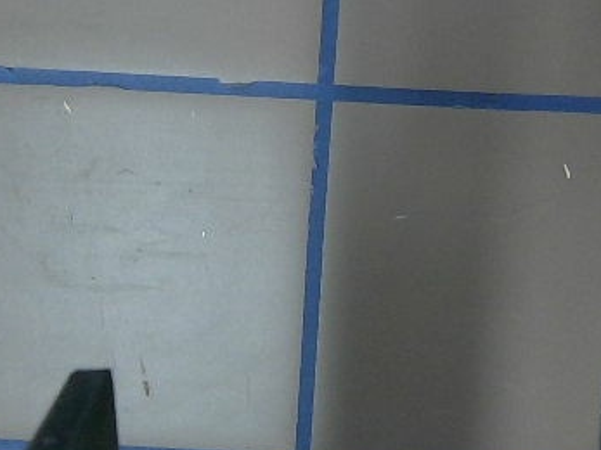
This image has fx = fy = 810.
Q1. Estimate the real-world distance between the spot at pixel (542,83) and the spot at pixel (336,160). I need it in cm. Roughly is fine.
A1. 13 cm.

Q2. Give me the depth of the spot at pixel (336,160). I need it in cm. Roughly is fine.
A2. 48 cm.

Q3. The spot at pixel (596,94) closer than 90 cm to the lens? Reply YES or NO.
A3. YES.

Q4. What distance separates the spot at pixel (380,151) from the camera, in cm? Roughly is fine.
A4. 48 cm.

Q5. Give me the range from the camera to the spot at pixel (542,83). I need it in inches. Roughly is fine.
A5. 19 in.

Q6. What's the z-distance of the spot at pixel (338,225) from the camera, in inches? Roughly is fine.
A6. 19 in.

